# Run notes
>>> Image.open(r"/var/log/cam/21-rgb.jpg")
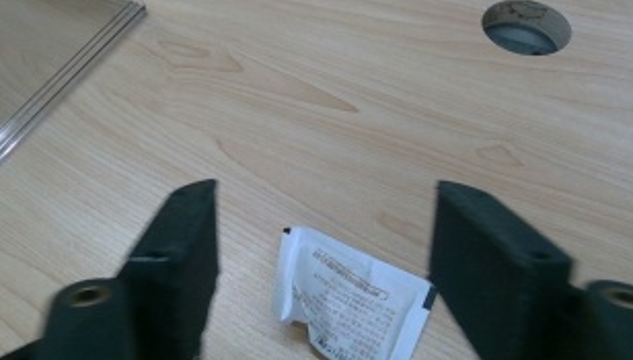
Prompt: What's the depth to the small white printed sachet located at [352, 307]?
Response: 179 millimetres

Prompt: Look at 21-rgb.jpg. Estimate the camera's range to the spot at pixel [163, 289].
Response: 69 millimetres

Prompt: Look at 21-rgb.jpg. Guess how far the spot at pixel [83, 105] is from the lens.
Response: 245 millimetres

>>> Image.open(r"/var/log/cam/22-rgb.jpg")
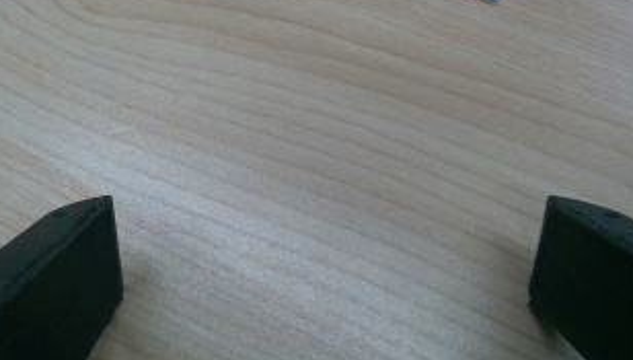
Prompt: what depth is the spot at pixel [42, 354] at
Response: 60 millimetres

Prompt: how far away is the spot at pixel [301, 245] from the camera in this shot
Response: 104 millimetres

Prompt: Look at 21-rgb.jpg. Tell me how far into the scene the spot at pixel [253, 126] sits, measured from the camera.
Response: 235 millimetres

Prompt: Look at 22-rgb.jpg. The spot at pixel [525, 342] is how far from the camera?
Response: 97 millimetres

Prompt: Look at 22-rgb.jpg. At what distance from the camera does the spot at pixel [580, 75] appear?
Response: 132 millimetres

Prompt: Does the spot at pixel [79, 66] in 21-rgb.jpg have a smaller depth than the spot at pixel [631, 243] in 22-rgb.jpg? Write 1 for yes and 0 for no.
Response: 0

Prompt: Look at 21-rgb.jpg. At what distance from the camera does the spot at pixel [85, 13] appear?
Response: 284 millimetres

